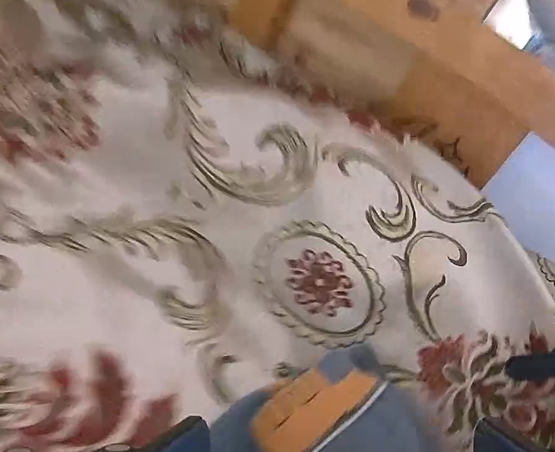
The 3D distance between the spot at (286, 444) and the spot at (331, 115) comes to 0.22 metres.
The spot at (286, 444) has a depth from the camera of 0.19 metres.
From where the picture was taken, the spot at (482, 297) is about 0.27 metres away.
